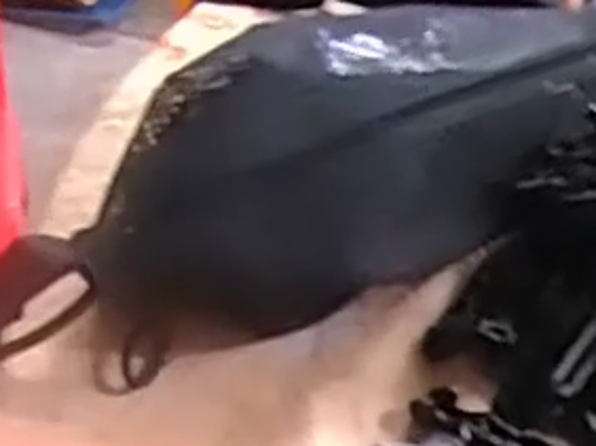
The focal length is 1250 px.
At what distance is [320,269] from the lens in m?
0.45

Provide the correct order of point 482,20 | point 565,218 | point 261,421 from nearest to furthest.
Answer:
point 261,421
point 565,218
point 482,20

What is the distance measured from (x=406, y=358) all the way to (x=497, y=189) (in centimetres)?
7.9

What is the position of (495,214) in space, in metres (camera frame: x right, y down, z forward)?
(0.077, -0.003, 0.486)

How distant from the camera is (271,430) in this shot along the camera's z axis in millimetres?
422

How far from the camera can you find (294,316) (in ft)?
1.49

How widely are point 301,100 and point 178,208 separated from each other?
0.200 feet

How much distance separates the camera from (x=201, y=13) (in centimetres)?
63.6

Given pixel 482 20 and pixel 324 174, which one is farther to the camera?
pixel 482 20

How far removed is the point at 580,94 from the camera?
19.68 inches

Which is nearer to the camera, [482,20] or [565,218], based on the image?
[565,218]

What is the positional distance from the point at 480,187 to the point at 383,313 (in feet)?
0.21

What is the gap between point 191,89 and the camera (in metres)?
0.48

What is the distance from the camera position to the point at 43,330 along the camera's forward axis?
17.31 inches

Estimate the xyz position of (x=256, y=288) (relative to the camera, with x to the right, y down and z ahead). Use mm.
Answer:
(-15, 23, 449)

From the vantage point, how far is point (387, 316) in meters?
0.46

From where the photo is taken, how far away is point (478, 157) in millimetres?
476

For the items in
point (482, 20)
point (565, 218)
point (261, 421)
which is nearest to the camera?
point (261, 421)

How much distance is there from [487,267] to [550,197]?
36mm

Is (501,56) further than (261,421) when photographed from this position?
Yes

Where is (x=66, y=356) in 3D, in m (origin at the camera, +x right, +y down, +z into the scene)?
(-0.081, 0.047, 0.446)

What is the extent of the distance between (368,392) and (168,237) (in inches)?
3.46

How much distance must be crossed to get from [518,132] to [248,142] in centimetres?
10.9
